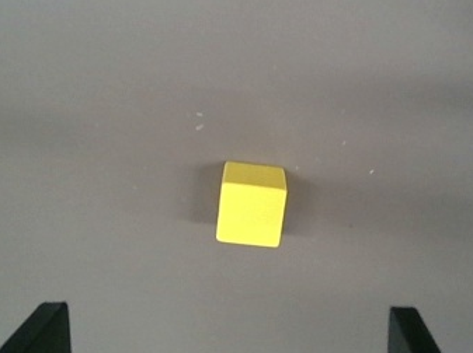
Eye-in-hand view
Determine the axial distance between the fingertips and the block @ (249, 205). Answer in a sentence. The axial distance from the jaws to the block @ (249, 205) is 0.246 meters.
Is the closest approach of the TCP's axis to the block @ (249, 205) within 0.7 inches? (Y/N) N
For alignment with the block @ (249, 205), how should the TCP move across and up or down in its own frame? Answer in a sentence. It's 0.003 meters to the left and 0.032 meters down in the gripper's frame.
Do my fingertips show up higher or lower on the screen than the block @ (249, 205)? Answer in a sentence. The fingertips are lower in the camera image.
